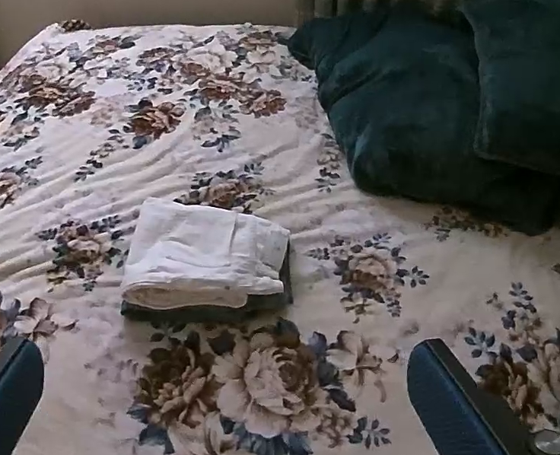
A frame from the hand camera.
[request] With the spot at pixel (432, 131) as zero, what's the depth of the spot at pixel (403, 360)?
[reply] approximately -200mm
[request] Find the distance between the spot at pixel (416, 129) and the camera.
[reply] approximately 977mm
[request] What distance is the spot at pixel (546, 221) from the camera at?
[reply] approximately 980mm
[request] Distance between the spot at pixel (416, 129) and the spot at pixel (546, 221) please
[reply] approximately 378mm
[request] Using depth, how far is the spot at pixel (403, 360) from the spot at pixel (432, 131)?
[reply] approximately 481mm
